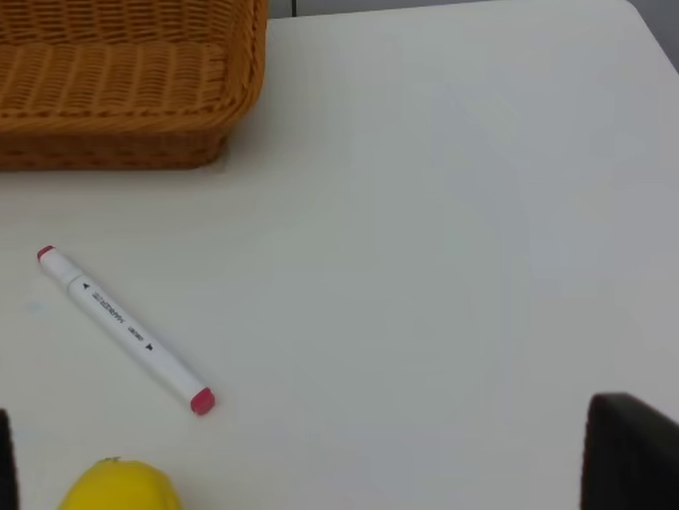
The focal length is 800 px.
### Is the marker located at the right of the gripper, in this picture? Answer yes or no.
no

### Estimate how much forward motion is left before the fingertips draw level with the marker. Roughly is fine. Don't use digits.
two hundred eighty-seven millimetres

